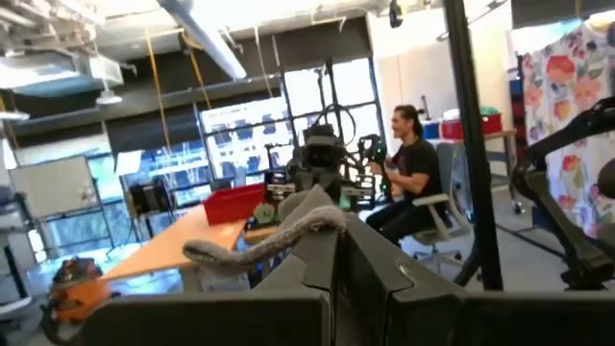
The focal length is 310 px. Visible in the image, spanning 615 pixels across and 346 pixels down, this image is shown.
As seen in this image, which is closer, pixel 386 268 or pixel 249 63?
pixel 386 268

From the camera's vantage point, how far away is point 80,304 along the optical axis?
276.7 centimetres

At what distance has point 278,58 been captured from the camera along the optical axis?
391.4 centimetres

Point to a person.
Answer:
(413,163)

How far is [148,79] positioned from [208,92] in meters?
0.729

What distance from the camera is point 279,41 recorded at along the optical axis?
392.0 centimetres

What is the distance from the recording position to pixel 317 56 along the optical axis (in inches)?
155.51

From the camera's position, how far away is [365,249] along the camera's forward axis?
7.7cm

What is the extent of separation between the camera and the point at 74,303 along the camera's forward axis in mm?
2757

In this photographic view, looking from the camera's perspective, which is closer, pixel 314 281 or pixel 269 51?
pixel 314 281

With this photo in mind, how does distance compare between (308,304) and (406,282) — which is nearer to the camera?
(308,304)

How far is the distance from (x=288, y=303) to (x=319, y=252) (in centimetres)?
4.1

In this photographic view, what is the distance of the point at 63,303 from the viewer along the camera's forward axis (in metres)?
2.740

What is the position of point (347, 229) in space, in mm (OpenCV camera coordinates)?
(11, 16, 92)

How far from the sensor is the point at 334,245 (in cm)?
8.1

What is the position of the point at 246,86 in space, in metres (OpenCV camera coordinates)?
(-0.802, -1.125, 3.913)

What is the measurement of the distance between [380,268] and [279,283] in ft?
0.073

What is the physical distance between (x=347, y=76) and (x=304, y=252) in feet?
13.202
